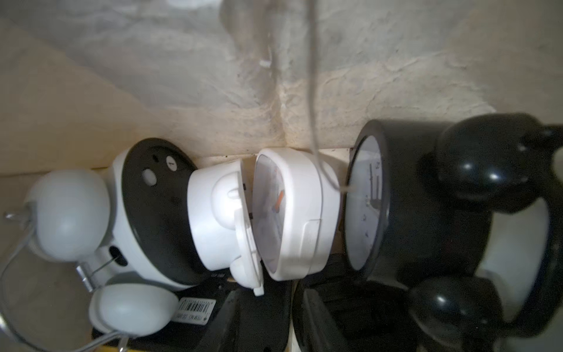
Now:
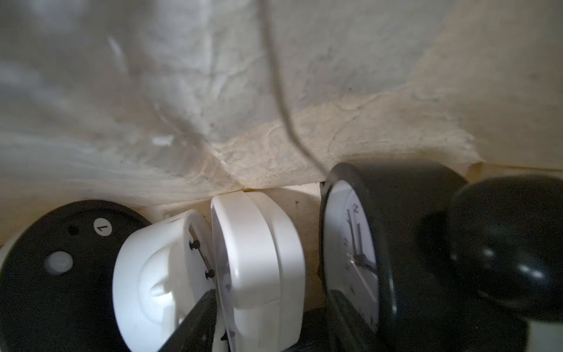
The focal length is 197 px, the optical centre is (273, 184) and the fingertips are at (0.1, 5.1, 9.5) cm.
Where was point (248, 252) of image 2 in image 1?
[299, 181]
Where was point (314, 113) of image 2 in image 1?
[364, 70]
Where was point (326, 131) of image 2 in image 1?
[369, 90]
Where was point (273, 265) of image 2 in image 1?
[317, 192]
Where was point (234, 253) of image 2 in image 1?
[290, 180]
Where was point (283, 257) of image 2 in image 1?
[324, 190]
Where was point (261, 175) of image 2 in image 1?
[306, 127]
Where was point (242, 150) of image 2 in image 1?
[301, 96]
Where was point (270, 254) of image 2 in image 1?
[316, 184]
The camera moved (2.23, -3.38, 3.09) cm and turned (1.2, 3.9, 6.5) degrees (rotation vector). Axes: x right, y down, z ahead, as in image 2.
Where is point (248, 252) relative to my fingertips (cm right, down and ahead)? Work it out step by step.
In image 1: (299, 181)
Lens distortion: small
Corrected for the turn = (299, 181) rotated by (-1.2, -3.9, -6.5) degrees = (285, 183)
Shift in y = 183 - 252 = -69 px
Pixels from centre = 183 - 184 = -1 px
Depth = (focal length · move down - pixels from centre · move ahead) / shift = (197 · (-3.38) - (-1) · 3.09) / (-69) = (-665.86 - (-3.09)) / (-69) = -662.77 / (-69) = 9.6 cm
Right of the camera ≈ -1.2 cm
Down from the camera ≈ 3.1 cm
From the fingertips = (right, down, depth) - fingertips = (-1.2, 3.1, 9.6) - (0.1, 5.1, 9.5) = (-1.3, -2.0, 0.1) cm
Between the fingers? maybe
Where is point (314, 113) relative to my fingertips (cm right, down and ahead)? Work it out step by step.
In image 1: (364, 70)
Lens distortion: small, but non-square pixels can throw off triangulation
Depth by eye ≈ 7.6 cm
Right of the camera = (x - centre x) · depth / focal length = (314 - 273) · 7.6 / 197 = 1.6 cm
Down from the camera = (y - centre y) · depth / focal length = (113 - 184) · 7.6 / 197 = -2.7 cm
From the fingertips = (right, down, depth) - fingertips = (1.6, -2.7, 7.6) - (0.1, 5.1, 9.5) = (1.5, -7.8, -1.9) cm
Between the fingers? no
